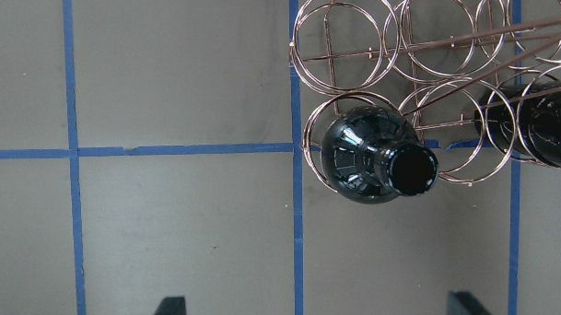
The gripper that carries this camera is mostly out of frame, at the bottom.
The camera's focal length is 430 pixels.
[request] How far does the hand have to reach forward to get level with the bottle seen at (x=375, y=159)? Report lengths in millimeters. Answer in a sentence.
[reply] Along where the gripper points, the separation between its tips and the bottle seen at (x=375, y=159) is 84 millimeters.
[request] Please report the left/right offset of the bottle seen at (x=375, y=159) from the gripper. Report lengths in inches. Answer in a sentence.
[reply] The lateral shift required before the jaws line up with the bottle seen at (x=375, y=159) is 1.6 inches to the right.
